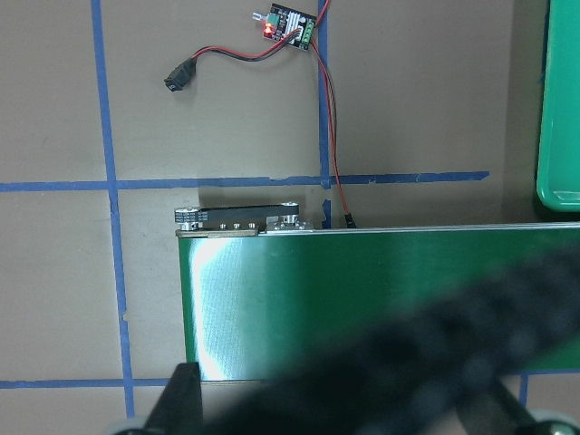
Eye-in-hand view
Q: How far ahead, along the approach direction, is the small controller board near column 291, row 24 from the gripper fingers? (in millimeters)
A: About 310 mm along the axis.
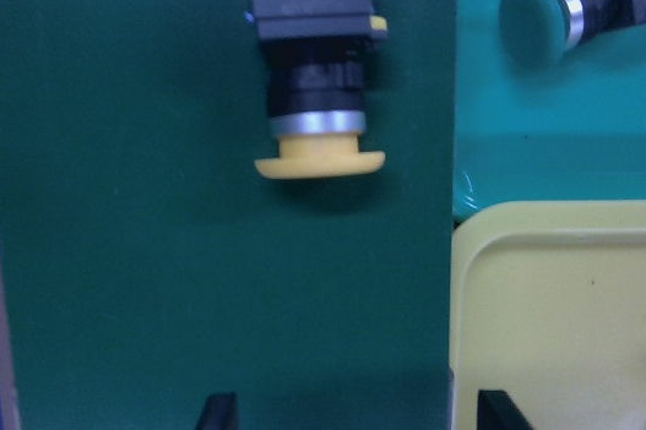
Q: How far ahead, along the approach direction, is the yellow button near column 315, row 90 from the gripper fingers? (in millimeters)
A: About 10 mm along the axis.
